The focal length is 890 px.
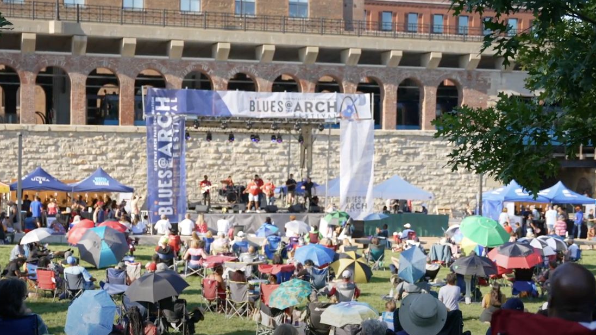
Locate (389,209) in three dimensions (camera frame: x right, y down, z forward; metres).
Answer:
(4.02, 1.86, 39.11)

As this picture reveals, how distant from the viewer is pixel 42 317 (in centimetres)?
1476

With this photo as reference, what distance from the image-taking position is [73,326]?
10.4 m

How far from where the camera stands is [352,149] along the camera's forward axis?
30.3 m

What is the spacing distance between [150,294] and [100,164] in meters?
26.5

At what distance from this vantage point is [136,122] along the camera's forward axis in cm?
4094

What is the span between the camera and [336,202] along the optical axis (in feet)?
127

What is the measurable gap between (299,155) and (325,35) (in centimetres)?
576

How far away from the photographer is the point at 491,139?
37.8 ft

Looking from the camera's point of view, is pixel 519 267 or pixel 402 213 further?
pixel 402 213

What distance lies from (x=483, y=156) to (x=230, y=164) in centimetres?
2878

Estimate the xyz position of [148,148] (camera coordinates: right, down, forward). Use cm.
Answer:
(-465, -59, 2757)

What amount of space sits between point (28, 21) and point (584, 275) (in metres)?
36.3

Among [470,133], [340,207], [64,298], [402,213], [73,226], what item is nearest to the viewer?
[470,133]

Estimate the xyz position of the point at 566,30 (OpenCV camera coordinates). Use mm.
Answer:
(3547, -1806, 11865)

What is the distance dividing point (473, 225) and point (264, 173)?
2005cm

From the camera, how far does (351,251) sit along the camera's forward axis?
21075 mm

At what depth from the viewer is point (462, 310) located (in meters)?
16.8

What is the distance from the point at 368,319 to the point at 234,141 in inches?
1192

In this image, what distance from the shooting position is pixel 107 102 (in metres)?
43.5

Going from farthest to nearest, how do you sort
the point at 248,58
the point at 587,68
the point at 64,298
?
1. the point at 248,58
2. the point at 64,298
3. the point at 587,68

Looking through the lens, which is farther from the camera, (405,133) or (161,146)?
(405,133)

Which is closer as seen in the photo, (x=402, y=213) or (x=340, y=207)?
(x=340, y=207)
